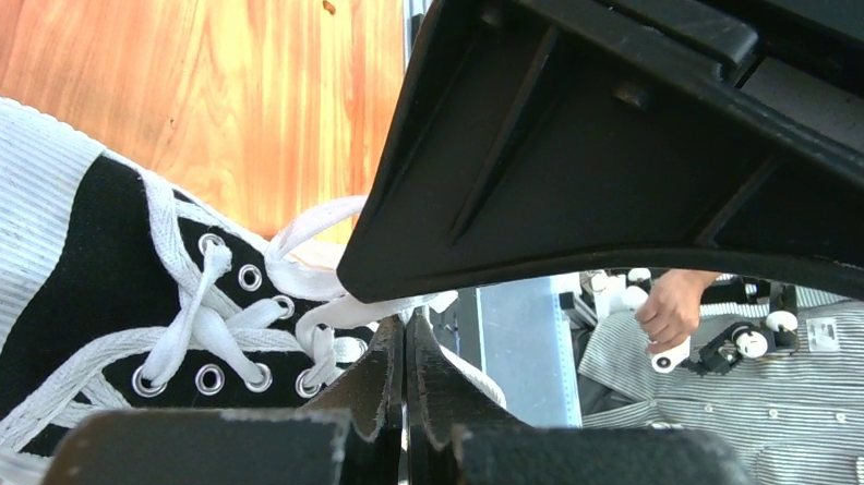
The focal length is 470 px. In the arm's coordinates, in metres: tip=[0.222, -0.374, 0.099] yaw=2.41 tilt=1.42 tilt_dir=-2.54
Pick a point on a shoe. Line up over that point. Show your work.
Shoe: pixel (123, 304)
Spot straight below the gripper: (341, 332)
Offset right in the picture ≈ -0.062 m
Offset up in the picture ≈ -0.004 m
Picture right, in the arm's axes = (cos(yaw), sin(yaw)) = (cos(2.41), sin(2.41)) = (-0.744, 0.668)
Picture up, in the arm's axes = (-sin(yaw), cos(yaw)) = (-0.668, -0.744)
Move = offset right × picture right + offset up × picture up = -0.062 × (-0.744, 0.668) + (-0.004) × (-0.668, -0.744) = (0.049, -0.038) m
Goal = tip + move = (0.222, -0.374) + (0.049, -0.038) = (0.271, -0.412) m
Length of the move = √(0.049² + (-0.038)²) = 0.062 m
Lined up before moving (within 0.02 m)? 0.062 ≥ 0.02, so no
